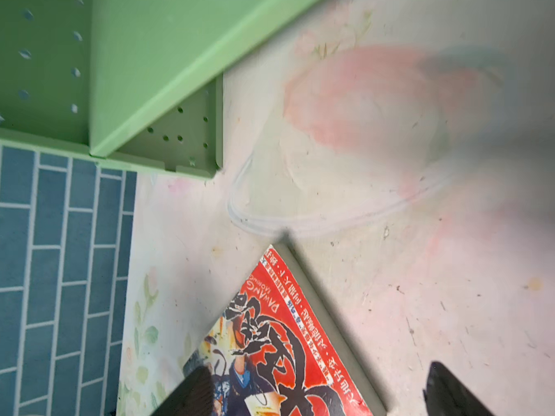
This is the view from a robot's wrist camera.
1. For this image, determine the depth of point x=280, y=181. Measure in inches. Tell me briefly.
11 inches, roughly.
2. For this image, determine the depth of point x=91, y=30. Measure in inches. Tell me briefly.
11 inches, roughly.
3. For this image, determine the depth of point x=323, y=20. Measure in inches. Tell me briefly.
10 inches, roughly.
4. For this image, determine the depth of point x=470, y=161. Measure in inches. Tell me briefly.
6 inches, roughly.
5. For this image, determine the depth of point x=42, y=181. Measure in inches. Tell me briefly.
20 inches, roughly.
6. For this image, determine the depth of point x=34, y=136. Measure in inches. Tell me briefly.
9 inches, roughly.
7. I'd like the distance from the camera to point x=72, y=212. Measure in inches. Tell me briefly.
Looks like 21 inches.
